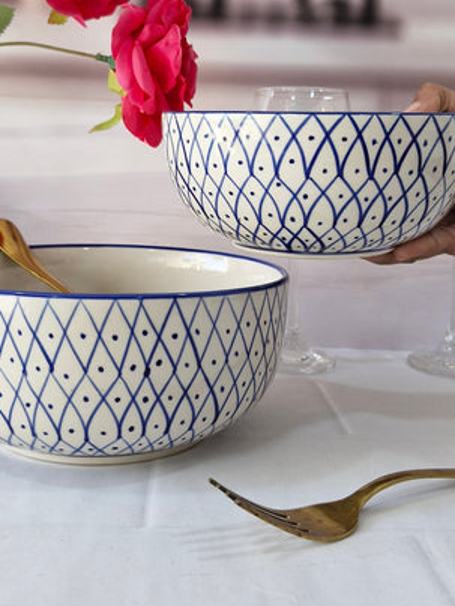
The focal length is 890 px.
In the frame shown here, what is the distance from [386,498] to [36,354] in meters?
0.23

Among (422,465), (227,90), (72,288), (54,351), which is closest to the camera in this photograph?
(54,351)

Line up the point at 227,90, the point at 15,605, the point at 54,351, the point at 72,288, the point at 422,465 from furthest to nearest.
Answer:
1. the point at 227,90
2. the point at 72,288
3. the point at 422,465
4. the point at 54,351
5. the point at 15,605

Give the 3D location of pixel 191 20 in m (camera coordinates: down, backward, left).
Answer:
(-0.30, -0.92, 0.04)

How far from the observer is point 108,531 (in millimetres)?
495

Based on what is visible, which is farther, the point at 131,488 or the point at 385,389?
the point at 385,389

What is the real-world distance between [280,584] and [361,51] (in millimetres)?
645

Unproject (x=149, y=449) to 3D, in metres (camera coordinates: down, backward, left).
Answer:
(0.09, -0.55, 0.05)

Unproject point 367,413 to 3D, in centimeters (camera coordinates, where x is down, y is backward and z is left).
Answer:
(9, -74, -11)

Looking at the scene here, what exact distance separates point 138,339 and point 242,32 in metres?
0.52

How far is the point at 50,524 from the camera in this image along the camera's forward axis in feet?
1.65

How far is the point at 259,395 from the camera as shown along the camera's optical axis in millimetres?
596

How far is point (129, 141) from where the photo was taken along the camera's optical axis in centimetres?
97

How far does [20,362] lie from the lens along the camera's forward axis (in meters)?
0.52

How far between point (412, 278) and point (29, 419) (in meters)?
0.55

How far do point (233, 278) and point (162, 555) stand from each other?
0.25m

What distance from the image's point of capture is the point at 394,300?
965mm

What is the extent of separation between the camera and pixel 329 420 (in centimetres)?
71

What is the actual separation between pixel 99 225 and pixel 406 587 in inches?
24.4

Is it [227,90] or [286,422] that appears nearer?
[286,422]

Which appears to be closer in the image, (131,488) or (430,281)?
(131,488)

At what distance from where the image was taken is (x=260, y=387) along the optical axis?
59 cm

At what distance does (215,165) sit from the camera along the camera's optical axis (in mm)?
555
